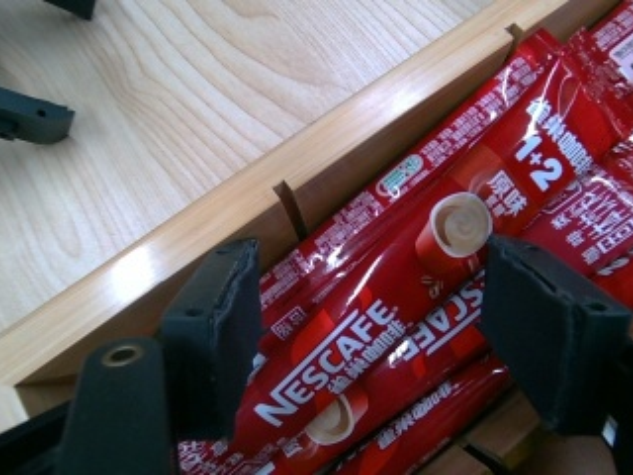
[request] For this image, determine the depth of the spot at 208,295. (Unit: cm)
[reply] about 6.7 centimeters
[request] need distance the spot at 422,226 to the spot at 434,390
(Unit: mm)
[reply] about 40 millimeters
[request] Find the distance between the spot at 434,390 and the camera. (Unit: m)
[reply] about 0.102 meters
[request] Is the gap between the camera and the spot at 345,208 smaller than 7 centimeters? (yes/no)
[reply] no
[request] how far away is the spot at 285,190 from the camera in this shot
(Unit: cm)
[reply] about 10.0 centimeters
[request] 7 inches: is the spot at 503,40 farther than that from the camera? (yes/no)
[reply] no
